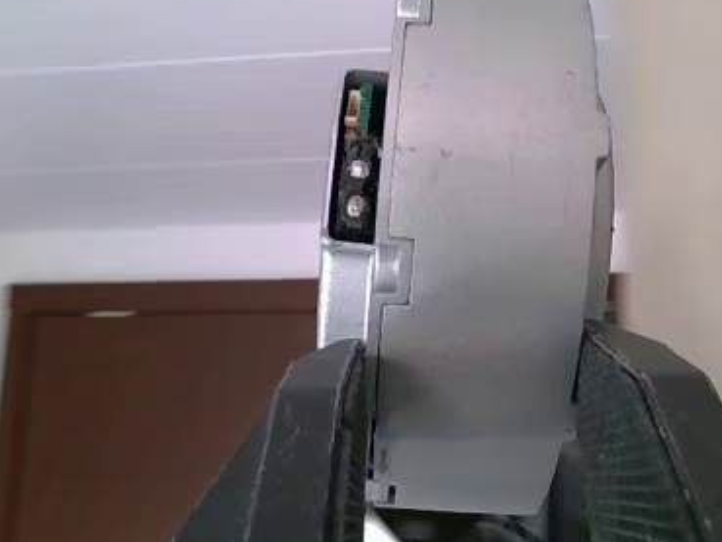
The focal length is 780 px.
Estimate how far from the lens the housing at x=486, y=229 is. No need to be exact.
=> 95 millimeters
I'd like the distance from the camera to the spot at pixel x=274, y=525. No need to be exact.
=> 66 millimeters
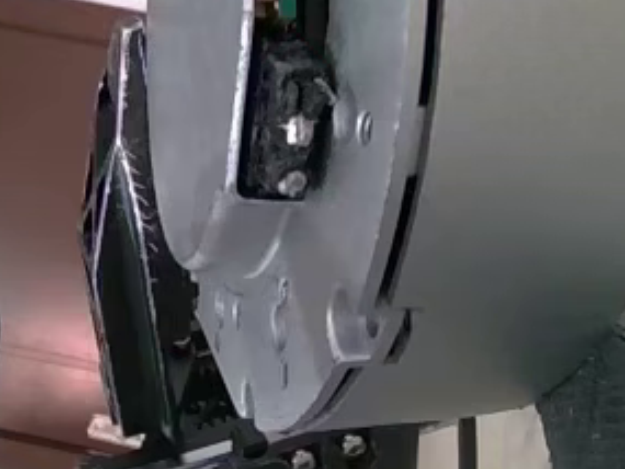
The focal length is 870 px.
Estimate how far from the lens the spot at pixel x=577, y=406 is. No need to be exact.
=> 91 millimeters
I'd like the distance from the camera to the spot at pixel x=378, y=459. No need to be exact.
=> 167 millimeters
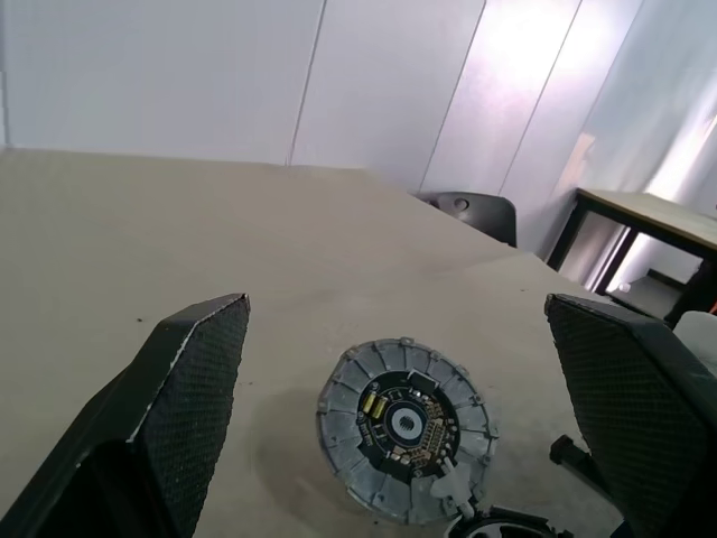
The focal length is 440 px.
Estimate how far from the lens the motor housing at x=403, y=426 is. No need to be exact.
=> 183 millimeters
I'd like the distance from the camera to the spot at pixel x=612, y=417. No need to be exact.
=> 77 millimeters
